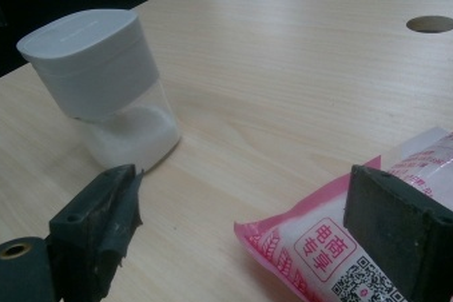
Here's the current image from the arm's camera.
- how long is the thing, the jar located at [106, 86]
(Unit: m) No need to be exact.
- 0.14m
- Hey, how wide's the jar located at [106, 86]? (Unit: m) No need to be exact.
- 0.08m
